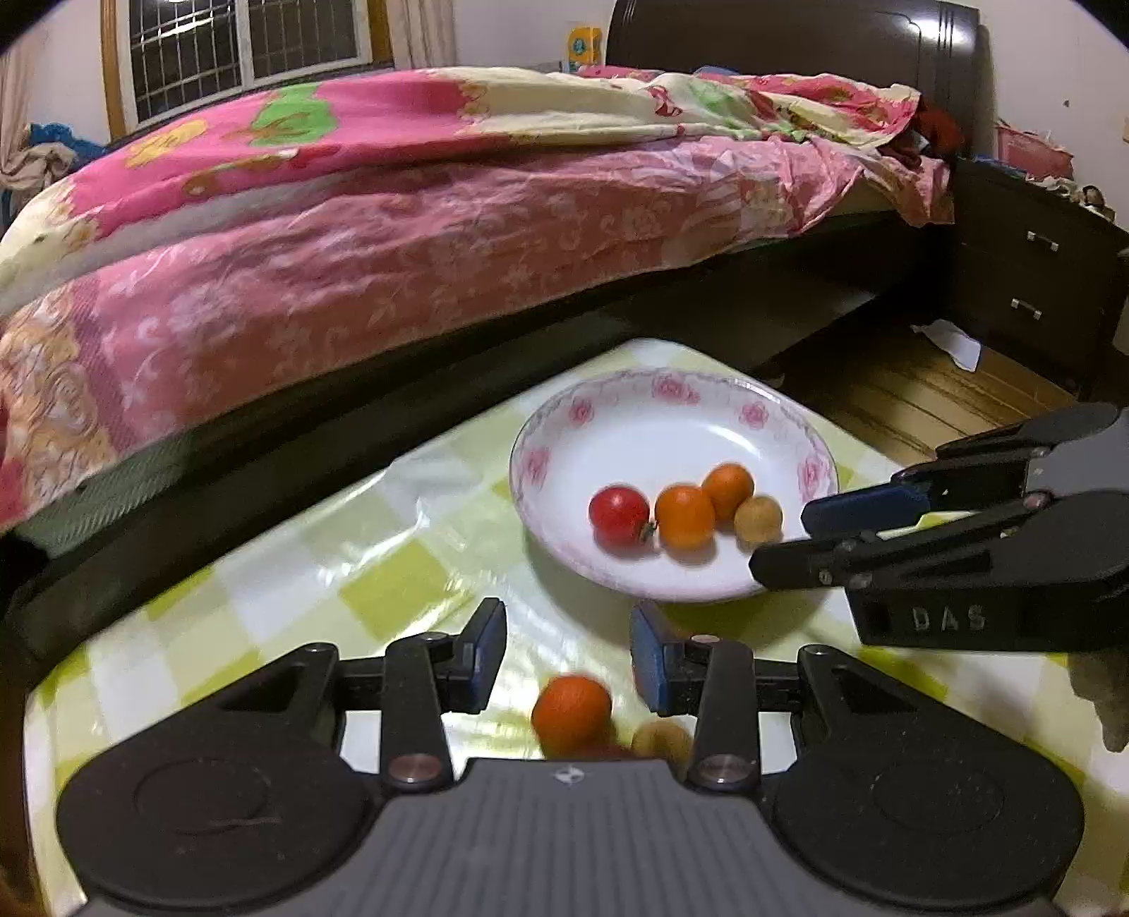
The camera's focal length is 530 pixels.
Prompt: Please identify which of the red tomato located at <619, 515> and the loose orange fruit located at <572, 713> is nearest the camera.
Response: The loose orange fruit sits closer.

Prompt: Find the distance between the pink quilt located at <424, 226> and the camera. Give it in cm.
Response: I'd estimate 28.9 centimeters.

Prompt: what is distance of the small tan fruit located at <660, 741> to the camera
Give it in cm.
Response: Somewhere near 18.5 centimeters.

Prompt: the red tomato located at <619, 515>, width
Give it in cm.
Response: My estimate is 3.0 centimeters.

